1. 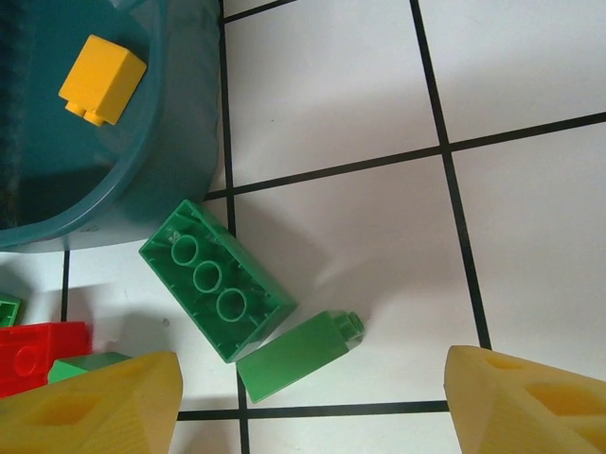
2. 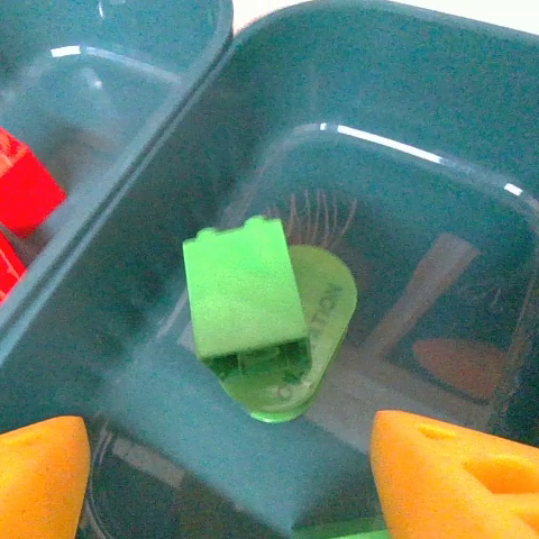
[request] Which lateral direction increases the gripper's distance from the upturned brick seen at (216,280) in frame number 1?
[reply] right
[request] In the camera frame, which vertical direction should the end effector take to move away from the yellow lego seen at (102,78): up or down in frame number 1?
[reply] down
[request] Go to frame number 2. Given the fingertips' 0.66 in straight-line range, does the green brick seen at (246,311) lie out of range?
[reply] Yes
